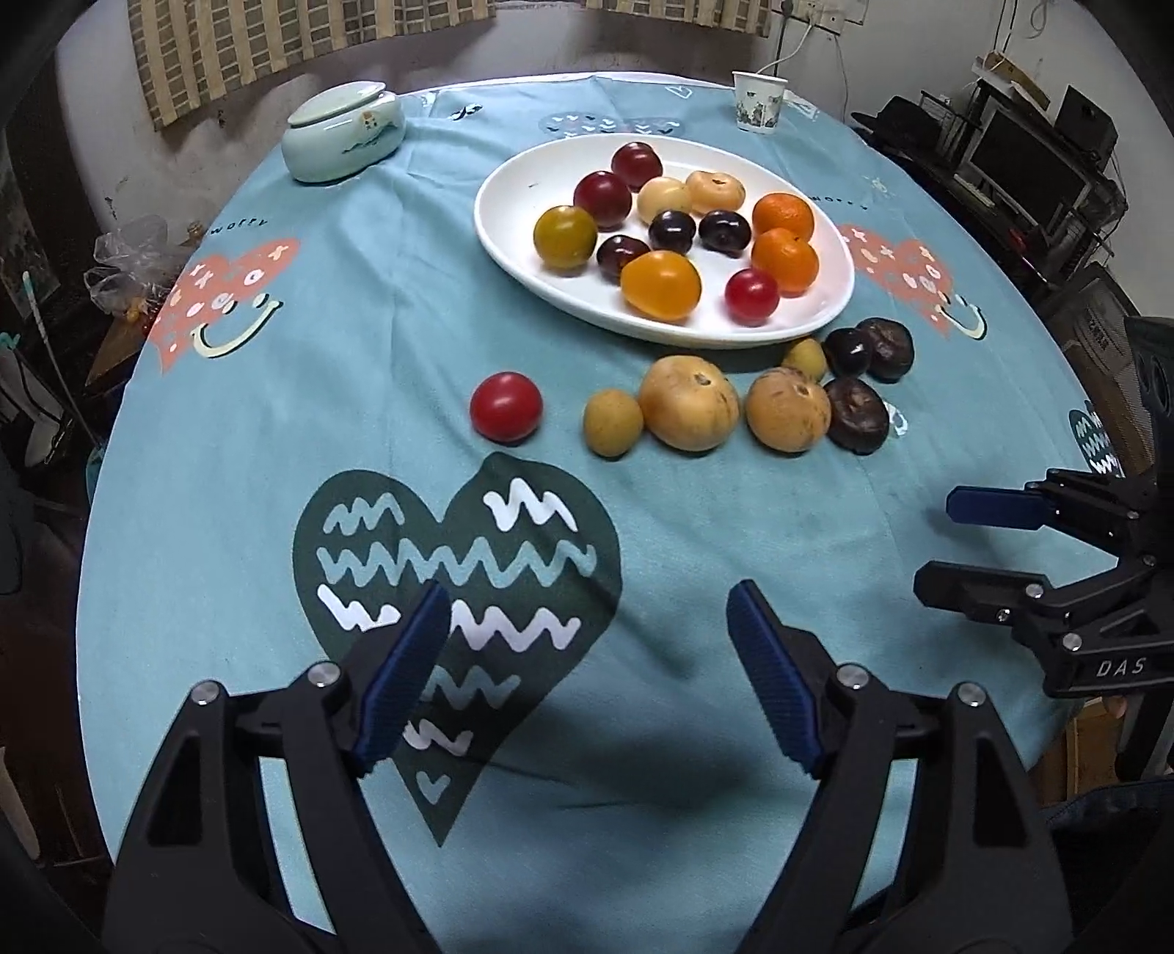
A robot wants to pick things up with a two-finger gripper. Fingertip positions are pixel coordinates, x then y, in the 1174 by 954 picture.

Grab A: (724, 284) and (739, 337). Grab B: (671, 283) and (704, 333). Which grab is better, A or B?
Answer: A

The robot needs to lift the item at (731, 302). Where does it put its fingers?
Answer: [[704, 292], [787, 331]]

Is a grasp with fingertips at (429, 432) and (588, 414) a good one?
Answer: No

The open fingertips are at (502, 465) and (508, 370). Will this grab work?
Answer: Yes

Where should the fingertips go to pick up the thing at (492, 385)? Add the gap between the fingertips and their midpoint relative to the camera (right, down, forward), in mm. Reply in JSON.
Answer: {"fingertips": [[448, 425], [566, 405]], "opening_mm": 54, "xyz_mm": [-36, -22, 199]}

